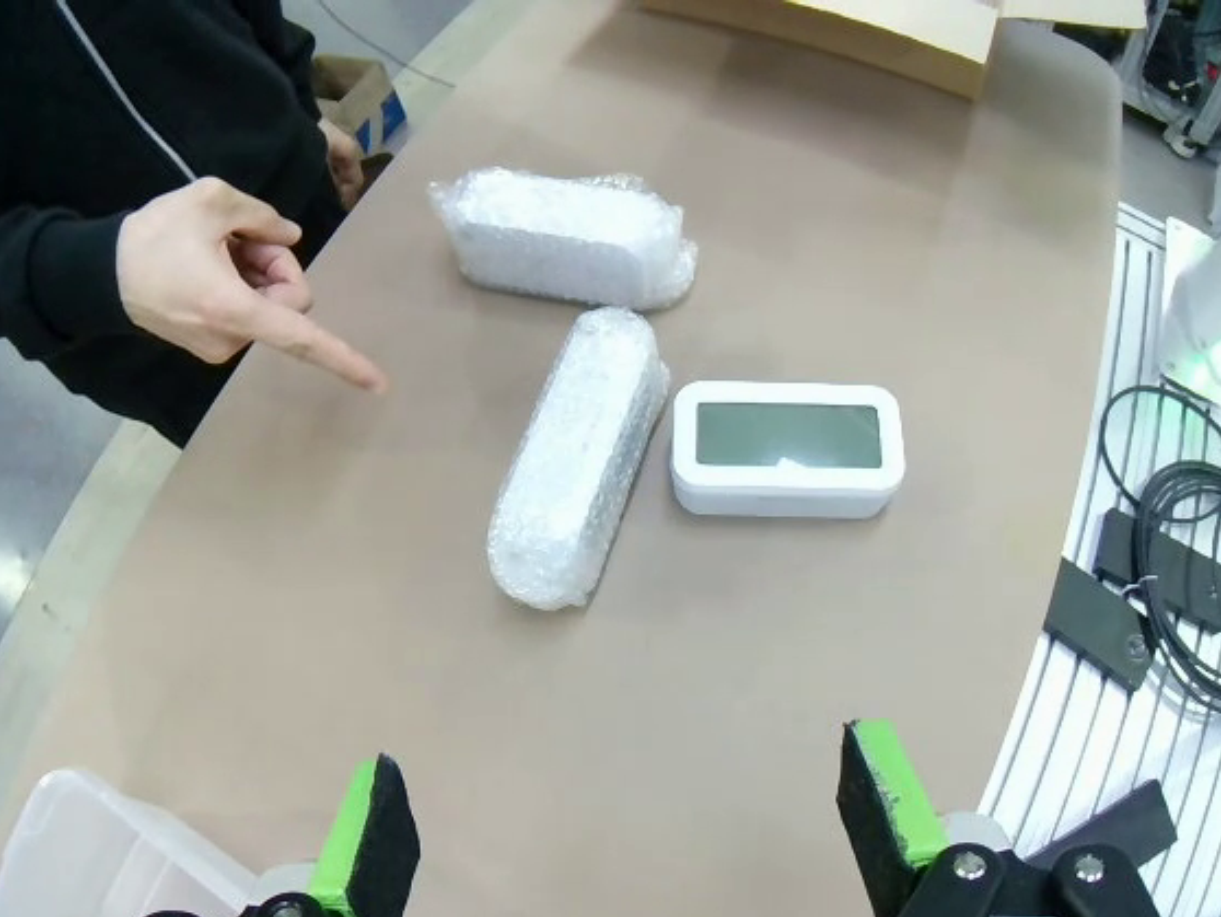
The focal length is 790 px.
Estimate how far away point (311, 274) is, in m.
0.59
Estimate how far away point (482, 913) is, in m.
0.42
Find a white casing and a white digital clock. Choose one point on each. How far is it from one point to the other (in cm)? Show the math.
White casing: pixel (788, 491), depth: about 43.9 cm
White digital clock: pixel (769, 449), depth: about 44.5 cm
Offset in the image plane: about 2.6 cm
Depth offset = 44.5 - 43.9 = 0.6 cm
Distance = sqrt(offset in the image plane^2 + depth offset^2) = sqrt(2.6^2 + 0.6^2) = 2.7 cm
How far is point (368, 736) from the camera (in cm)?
46.4
